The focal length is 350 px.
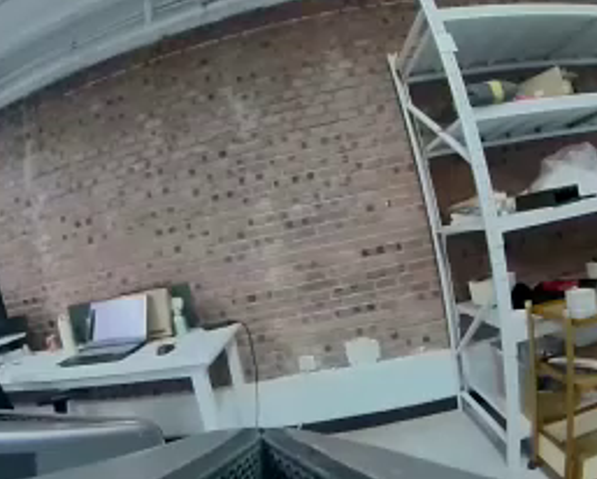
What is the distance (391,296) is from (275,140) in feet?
3.434

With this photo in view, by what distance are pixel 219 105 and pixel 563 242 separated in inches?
81.84

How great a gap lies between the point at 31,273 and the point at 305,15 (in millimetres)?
2353

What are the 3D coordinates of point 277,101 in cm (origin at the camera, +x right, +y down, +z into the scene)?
(-10.8, -76.4, 187.6)

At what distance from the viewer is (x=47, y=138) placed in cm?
192.3

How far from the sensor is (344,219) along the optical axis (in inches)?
73.48

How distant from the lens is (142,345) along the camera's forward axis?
1.518 metres

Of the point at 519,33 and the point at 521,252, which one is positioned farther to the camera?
the point at 521,252

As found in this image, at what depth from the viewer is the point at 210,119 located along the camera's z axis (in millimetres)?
1888

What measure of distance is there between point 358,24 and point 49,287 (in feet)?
8.125

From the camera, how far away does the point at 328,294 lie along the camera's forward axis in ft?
6.130

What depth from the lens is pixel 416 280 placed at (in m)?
1.852

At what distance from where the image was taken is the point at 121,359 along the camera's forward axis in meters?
1.338

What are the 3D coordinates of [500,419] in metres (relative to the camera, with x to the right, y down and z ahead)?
(0.943, 0.812, 1.407)

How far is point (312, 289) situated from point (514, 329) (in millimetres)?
998

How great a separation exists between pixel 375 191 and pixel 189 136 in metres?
1.074

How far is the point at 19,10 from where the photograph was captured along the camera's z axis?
1588mm

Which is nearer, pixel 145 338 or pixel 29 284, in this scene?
pixel 145 338

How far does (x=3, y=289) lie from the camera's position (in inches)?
76.06

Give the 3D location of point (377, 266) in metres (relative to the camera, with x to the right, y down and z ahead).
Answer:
(0.422, 0.141, 1.861)
